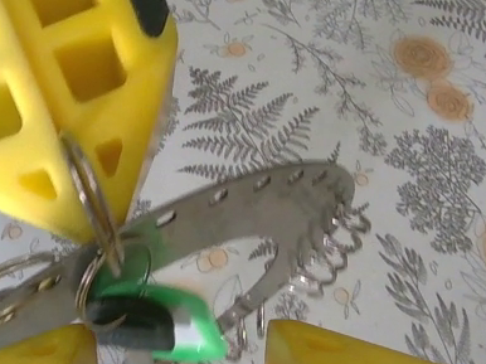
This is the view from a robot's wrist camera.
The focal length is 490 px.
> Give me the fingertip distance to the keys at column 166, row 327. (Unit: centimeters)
The distance from the fingertips to the keys at column 166, row 327 is 0.9 cm.
